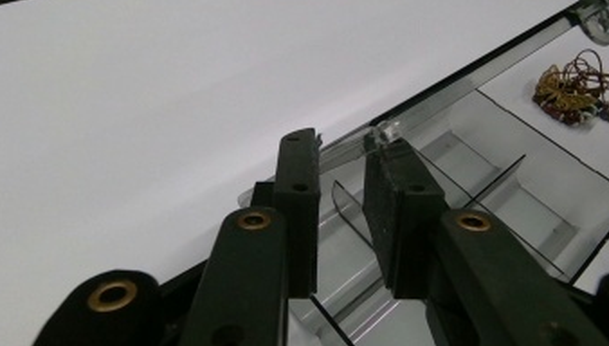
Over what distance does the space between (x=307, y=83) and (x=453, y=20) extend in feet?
0.633

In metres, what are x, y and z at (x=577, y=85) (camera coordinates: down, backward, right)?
(-0.073, -0.316, 0.228)

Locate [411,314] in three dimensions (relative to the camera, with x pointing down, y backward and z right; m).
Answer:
(0.076, -0.210, 0.058)

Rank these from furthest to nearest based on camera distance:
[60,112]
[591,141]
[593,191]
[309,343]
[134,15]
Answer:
[134,15] → [591,141] → [60,112] → [593,191] → [309,343]

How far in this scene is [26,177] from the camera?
247 millimetres

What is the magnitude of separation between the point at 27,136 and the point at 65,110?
0.030 m

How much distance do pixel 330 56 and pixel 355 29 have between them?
5.3 centimetres

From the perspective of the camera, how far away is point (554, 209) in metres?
0.256

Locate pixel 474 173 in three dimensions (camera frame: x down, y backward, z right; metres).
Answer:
(0.001, -0.274, 0.121)

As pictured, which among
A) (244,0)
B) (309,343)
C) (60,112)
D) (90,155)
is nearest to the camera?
(309,343)

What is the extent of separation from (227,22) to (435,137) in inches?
8.61

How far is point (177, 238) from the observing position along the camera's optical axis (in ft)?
0.754

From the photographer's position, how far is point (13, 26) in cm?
33.9

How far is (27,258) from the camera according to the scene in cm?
21.6

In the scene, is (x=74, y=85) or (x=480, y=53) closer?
(x=74, y=85)

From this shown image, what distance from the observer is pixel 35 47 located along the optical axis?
32.3cm

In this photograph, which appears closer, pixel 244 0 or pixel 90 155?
pixel 90 155

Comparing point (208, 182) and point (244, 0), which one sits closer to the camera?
point (208, 182)

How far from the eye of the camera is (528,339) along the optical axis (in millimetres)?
41

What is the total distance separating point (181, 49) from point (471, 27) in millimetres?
287

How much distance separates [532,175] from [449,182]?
0.055 meters

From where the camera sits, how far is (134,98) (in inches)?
11.66

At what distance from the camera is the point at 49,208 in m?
0.235
